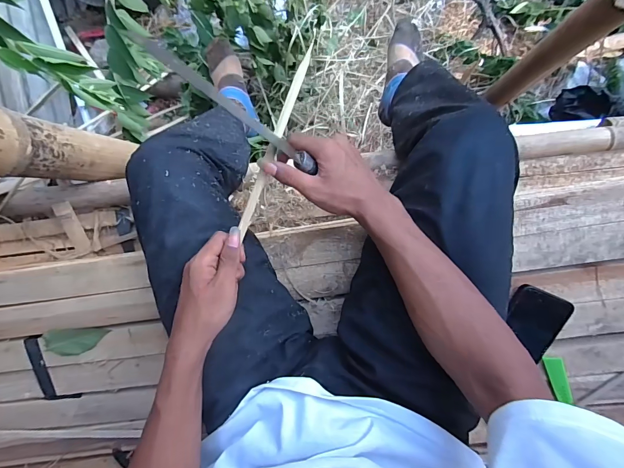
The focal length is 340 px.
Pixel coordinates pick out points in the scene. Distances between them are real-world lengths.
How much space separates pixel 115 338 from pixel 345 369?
37.1cm

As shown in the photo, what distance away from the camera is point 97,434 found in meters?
0.57

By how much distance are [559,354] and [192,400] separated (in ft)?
1.63

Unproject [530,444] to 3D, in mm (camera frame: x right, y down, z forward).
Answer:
(160, 155, 251)

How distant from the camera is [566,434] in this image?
247 millimetres

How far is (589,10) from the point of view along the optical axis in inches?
12.76

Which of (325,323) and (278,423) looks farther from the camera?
(325,323)

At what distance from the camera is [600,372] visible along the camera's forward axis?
50.1cm

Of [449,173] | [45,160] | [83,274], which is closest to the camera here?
[449,173]

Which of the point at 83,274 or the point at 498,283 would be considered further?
the point at 83,274

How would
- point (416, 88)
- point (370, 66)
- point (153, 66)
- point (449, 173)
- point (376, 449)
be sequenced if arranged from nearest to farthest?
point (376, 449)
point (449, 173)
point (416, 88)
point (153, 66)
point (370, 66)

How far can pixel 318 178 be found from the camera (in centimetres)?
35.9

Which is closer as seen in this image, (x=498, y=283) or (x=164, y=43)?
(x=498, y=283)

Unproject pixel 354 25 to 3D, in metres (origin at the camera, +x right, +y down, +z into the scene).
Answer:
(0.132, -0.652, 1.069)

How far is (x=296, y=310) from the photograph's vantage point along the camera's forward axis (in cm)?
46.2

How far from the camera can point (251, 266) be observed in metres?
0.42

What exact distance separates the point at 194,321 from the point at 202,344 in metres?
0.03

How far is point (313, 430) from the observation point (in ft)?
1.14

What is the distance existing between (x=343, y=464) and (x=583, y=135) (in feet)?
2.02

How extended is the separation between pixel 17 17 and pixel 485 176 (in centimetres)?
144.1

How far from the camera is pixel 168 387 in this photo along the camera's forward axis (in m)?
0.33

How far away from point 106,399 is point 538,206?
28.31 inches

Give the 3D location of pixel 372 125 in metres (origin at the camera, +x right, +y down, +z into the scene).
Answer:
(0.196, -0.351, 1.100)
